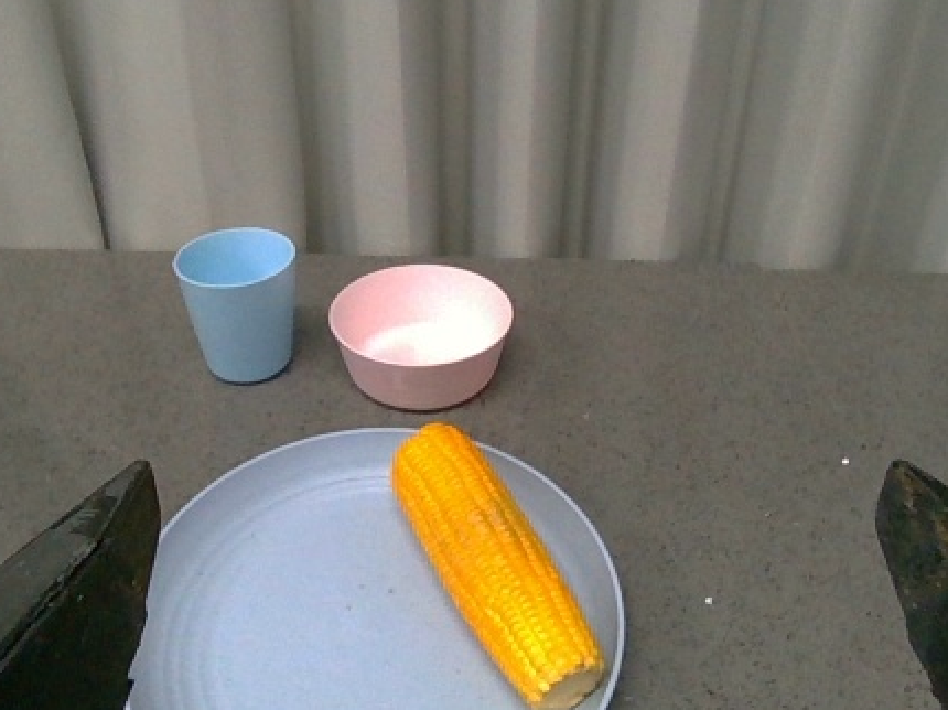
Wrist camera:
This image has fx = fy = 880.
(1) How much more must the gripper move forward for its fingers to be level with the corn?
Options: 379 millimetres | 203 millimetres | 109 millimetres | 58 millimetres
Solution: 203 millimetres
